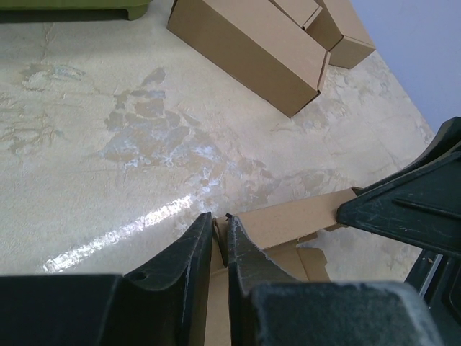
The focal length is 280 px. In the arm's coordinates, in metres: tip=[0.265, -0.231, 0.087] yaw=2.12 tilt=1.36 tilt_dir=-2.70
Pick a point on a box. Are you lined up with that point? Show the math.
Box: at (234, 32)
Going straight down, the gripper lands at: (215, 224)
Error right in the image ~ 0.027 m
Error up in the image ~ 0.219 m
Image right, in the arm's axes = (cos(yaw), sin(yaw)) = (cos(2.12), sin(2.12)) = (-0.522, 0.853)
Image up, in the arm's axes = (-sin(yaw), cos(yaw)) = (-0.853, -0.522)
Move = error right * image right + error up * image up = 0.027 * (-0.522, 0.853) + 0.219 * (-0.853, -0.522) = (-0.201, -0.091) m
Target = tip + move = (0.265, -0.231) + (-0.201, -0.091) = (0.064, -0.322) m
Distance to move = sqrt((-0.201)**2 + (-0.091)**2) = 0.221 m
Lined up (within 0.02 m)? 0.221 >= 0.02, so no
